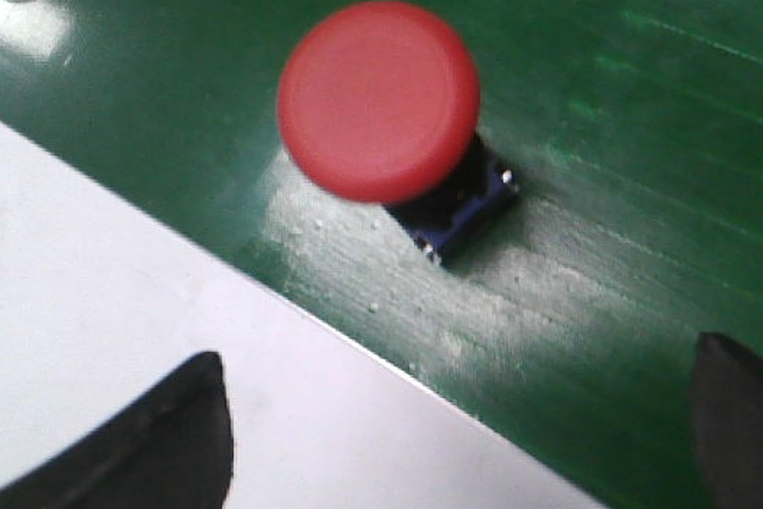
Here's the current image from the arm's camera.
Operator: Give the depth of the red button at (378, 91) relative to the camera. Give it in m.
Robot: 0.124 metres
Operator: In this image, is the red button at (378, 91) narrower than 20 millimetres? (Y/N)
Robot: N
